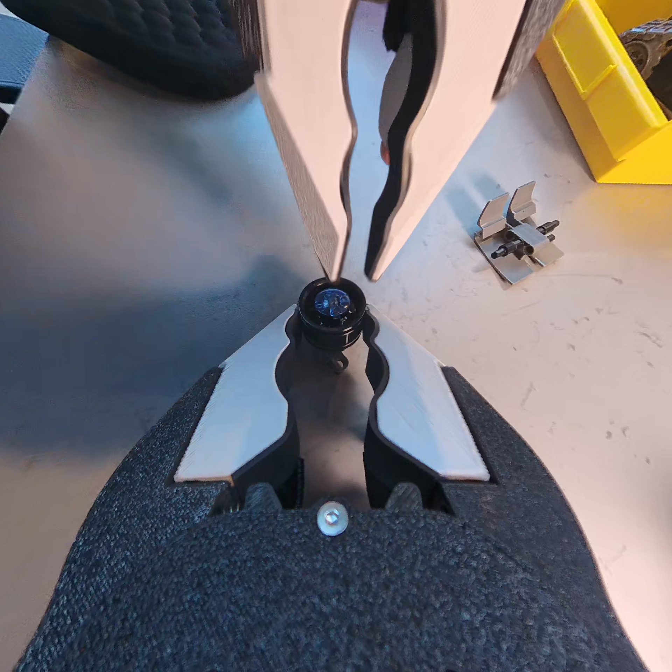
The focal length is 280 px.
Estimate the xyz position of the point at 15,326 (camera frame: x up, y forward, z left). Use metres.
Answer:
(0.005, 0.132, 0.150)

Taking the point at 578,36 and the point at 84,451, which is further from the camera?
the point at 578,36

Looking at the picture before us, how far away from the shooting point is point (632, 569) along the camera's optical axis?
14.8 cm

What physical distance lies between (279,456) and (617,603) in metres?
0.20

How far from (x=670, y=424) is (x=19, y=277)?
1.242 ft

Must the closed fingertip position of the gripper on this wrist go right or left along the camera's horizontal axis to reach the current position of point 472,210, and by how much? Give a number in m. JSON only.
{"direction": "right", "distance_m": 0.098}

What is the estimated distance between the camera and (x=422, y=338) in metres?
0.17

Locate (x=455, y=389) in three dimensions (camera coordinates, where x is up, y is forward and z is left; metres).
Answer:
(-0.016, 0.085, -0.036)

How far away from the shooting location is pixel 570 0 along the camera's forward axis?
22.1cm

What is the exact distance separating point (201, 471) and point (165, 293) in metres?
0.12

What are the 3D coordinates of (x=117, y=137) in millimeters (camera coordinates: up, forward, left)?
(120, 171, 132)

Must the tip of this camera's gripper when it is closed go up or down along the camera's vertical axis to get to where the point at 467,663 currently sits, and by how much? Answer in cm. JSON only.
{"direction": "down", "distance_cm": 5.7}

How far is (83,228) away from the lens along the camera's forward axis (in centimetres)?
15.1

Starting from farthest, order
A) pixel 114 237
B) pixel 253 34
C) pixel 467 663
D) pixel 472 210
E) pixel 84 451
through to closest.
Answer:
pixel 472 210 → pixel 114 237 → pixel 84 451 → pixel 253 34 → pixel 467 663

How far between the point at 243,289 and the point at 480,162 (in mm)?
206

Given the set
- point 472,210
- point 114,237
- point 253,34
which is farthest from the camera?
point 472,210

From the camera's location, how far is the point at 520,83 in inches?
10.17

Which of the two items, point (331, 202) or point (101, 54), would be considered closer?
point (331, 202)

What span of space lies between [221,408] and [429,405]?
0.192ft

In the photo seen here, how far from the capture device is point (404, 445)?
0.07 meters

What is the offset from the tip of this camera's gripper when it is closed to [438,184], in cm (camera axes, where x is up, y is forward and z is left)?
(3.4, -6.2, -3.3)

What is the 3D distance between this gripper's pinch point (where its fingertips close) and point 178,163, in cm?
13.5

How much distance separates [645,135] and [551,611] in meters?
0.28

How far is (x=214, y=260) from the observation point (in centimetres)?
15.9

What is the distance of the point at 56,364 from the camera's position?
5.14 inches

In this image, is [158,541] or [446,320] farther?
[446,320]

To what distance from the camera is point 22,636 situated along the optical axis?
103 millimetres
